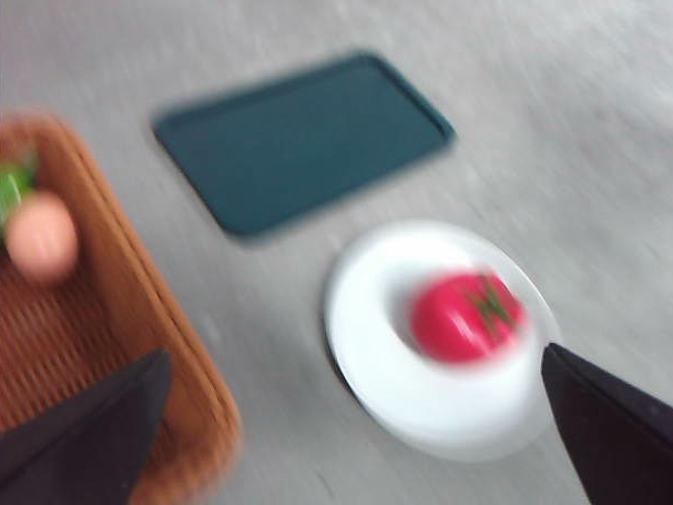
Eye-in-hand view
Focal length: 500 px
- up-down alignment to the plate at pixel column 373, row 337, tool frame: down: 13.8 cm
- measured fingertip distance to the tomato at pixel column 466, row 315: 24.5 cm
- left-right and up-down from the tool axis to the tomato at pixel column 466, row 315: right: 7.5 cm / down: 10.4 cm
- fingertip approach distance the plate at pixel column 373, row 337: 23.4 cm
